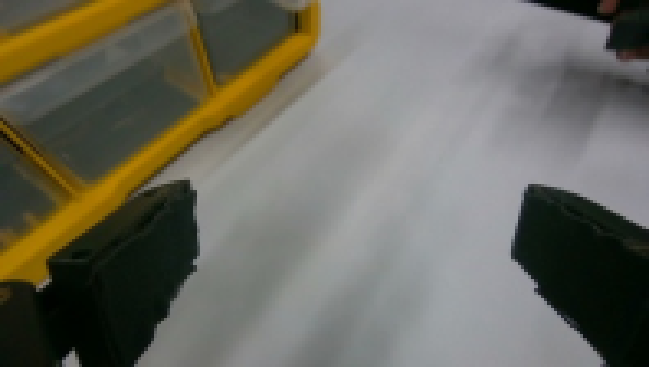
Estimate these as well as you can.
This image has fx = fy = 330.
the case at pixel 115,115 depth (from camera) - 20.8cm
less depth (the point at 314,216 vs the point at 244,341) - the point at 244,341
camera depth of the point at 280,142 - 27.7cm
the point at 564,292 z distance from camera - 7.6cm
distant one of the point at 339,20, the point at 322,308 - the point at 339,20
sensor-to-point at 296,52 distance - 31.6cm
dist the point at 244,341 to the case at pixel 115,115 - 16.0cm
